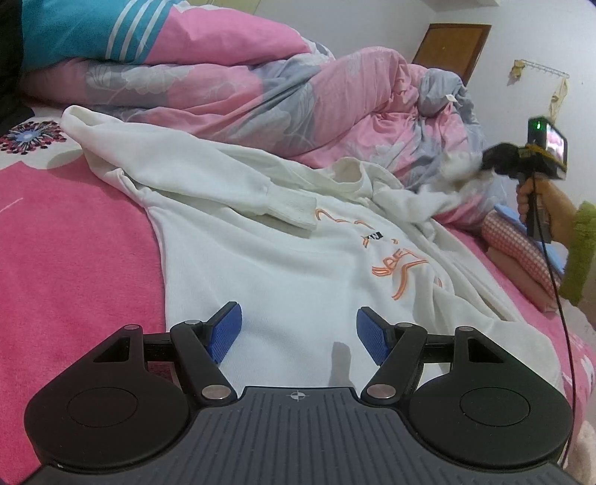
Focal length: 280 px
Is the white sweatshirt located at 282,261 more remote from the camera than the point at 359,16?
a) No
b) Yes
a)
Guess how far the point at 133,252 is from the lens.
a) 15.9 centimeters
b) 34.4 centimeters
a)
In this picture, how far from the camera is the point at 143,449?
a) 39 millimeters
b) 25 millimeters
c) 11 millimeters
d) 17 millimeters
a)
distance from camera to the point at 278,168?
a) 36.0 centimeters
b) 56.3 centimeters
a)
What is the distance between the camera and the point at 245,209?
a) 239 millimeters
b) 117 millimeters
a)
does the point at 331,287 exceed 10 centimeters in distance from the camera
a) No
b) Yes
b)
